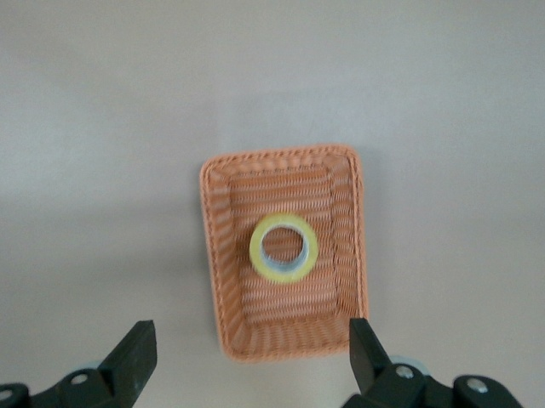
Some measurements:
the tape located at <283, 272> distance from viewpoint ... 54.7cm
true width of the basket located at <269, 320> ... 24.4cm
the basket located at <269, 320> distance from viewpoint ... 58.7cm
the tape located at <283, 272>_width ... 11.1cm
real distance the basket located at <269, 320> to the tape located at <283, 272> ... 10.6cm
